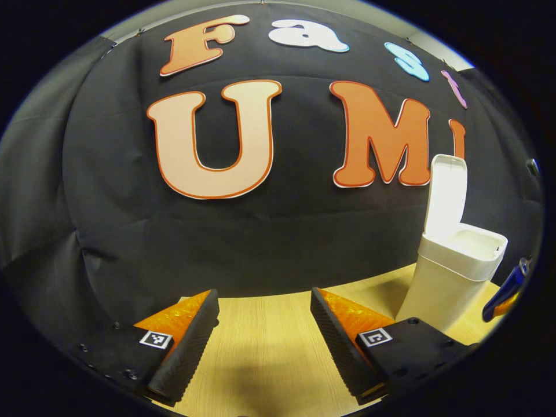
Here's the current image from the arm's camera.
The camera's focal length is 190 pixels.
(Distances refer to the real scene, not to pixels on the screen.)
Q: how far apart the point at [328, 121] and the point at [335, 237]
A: 0.332 meters
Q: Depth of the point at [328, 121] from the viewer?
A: 0.374 meters
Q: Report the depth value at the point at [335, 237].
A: 0.477 meters
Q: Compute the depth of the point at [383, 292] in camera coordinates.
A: 0.477 meters
